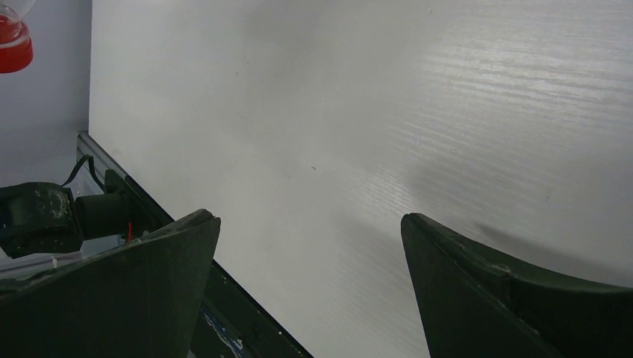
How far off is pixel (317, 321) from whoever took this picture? Somewhere near 25.1 centimetres.
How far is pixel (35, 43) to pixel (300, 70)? About 57.7 centimetres apart.
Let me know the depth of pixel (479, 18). Roughly 16.2 centimetres from the viewpoint.
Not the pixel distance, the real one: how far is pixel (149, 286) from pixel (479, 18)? They're about 18.6 centimetres apart.
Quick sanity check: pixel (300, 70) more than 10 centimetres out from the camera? Yes.
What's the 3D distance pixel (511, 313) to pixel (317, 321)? That's roughly 20.5 centimetres.
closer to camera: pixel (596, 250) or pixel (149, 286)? pixel (149, 286)
